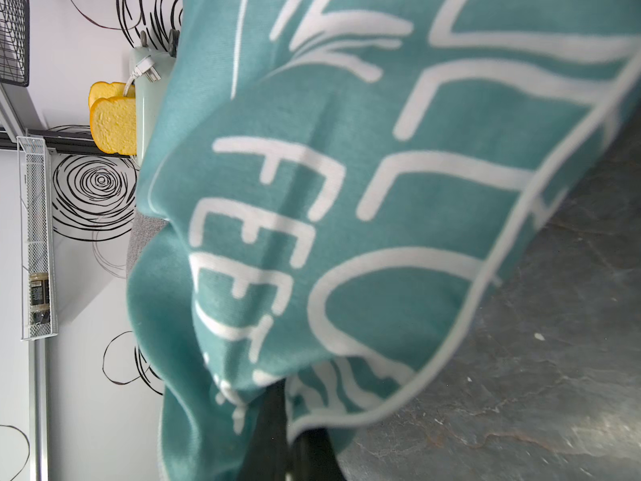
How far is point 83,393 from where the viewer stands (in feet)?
1.929

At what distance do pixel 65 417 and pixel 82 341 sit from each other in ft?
0.509

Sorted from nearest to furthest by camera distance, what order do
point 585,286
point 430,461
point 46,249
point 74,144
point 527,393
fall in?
point 585,286 → point 527,393 → point 430,461 → point 46,249 → point 74,144

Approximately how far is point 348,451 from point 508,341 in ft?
0.753

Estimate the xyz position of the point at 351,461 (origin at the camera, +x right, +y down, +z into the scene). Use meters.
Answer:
(0.034, 0.238, 0.319)

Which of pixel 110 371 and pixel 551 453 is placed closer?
pixel 551 453

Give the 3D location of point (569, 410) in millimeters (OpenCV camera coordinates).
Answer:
(144, 93, 176)

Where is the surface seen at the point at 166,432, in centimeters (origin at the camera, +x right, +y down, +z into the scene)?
(-5.5, 6.3, 8.9)

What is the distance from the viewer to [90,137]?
70.3cm

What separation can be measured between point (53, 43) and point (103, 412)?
774 millimetres

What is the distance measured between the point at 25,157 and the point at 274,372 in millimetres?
904

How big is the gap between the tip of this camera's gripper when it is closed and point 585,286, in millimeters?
174

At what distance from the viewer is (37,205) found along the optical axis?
58.4cm

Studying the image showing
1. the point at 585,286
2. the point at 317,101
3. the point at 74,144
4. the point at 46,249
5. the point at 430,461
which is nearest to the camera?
the point at 317,101

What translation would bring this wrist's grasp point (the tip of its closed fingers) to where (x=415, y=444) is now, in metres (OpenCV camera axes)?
(0.094, 0.121, 0.160)

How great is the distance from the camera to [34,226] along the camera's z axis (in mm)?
571

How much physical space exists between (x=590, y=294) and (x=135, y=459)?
89.7 cm

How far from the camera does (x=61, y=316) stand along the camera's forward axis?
596 mm

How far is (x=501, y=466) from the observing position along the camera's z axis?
0.670 feet

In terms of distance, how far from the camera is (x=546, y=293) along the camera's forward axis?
0.590ft

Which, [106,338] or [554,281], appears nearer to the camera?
[554,281]

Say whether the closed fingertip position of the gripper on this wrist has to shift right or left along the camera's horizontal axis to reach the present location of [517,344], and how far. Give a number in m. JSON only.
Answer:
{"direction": "right", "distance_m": 0.138}

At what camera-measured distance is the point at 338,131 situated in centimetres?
6.3

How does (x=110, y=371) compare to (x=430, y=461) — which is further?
(x=110, y=371)

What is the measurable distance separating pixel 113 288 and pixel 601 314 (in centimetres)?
88.5

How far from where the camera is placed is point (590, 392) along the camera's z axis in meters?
0.169

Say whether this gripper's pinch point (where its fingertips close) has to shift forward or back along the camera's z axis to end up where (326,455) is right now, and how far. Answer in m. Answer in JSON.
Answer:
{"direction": "back", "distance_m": 0.032}
